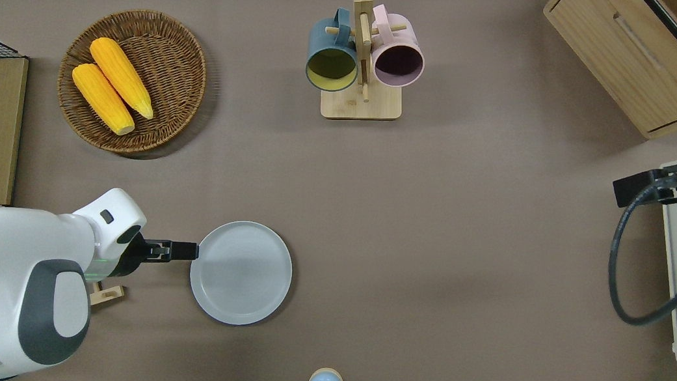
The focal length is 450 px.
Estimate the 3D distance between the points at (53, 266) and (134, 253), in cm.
15.1
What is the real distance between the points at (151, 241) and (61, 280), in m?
0.204
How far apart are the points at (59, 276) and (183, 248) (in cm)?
20.8
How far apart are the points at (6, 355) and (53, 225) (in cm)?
13.7
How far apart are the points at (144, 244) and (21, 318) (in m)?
0.212
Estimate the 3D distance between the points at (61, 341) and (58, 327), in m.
0.016
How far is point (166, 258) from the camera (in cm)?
66.2
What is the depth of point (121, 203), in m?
0.591
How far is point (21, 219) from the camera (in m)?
0.482
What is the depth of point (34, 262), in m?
0.479
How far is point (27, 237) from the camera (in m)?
0.476
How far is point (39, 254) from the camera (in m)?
0.486
